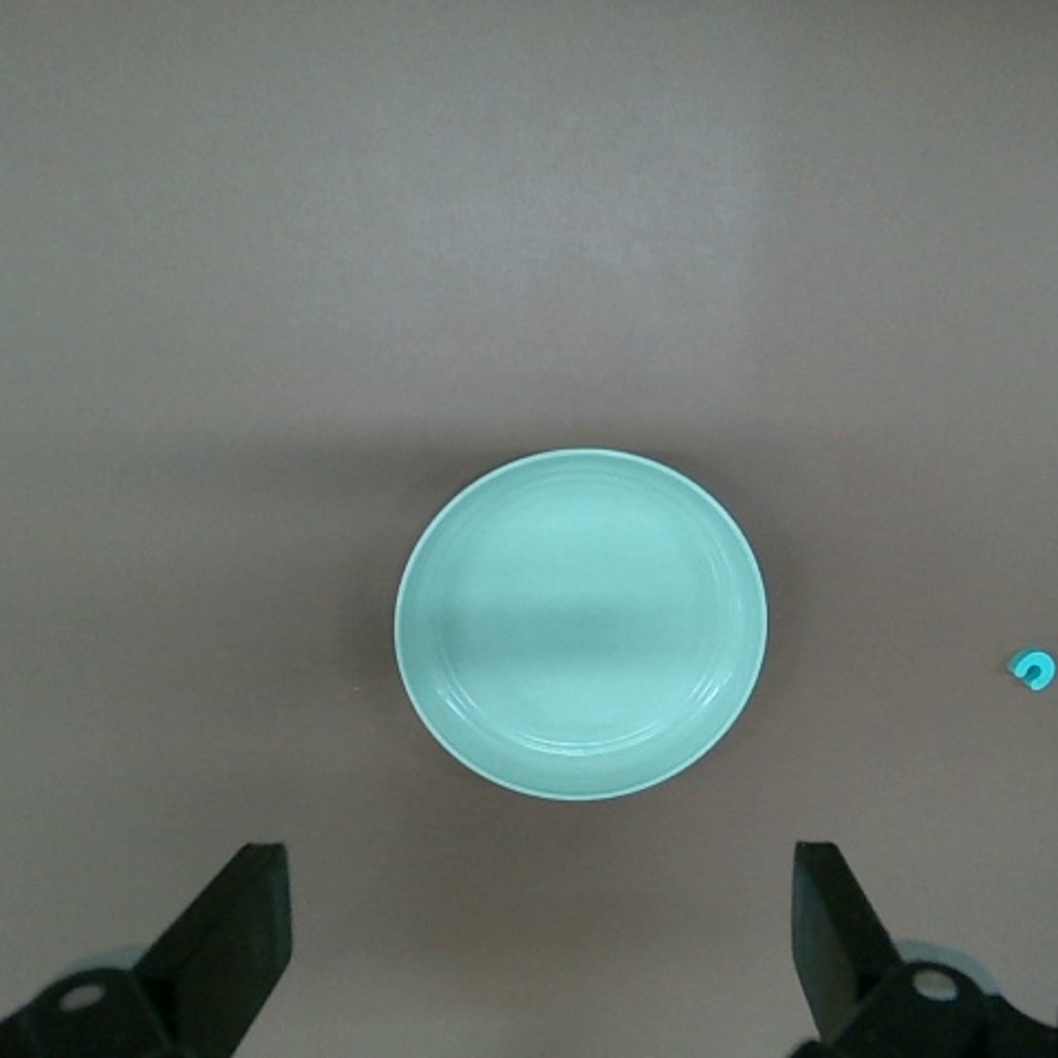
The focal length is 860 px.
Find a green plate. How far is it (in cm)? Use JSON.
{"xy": [583, 605], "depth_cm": 47.5}
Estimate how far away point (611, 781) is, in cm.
48.3
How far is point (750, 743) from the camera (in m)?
0.507
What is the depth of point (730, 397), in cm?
45.7
